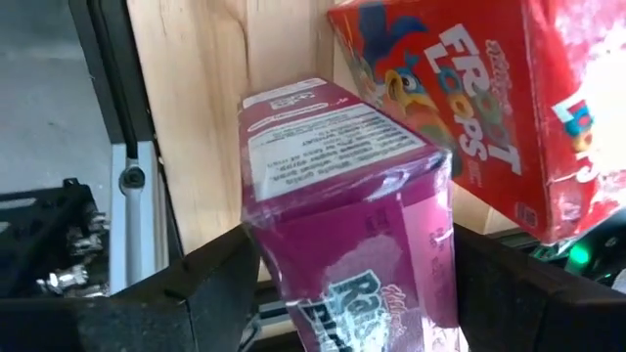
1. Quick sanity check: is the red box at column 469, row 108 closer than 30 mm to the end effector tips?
No
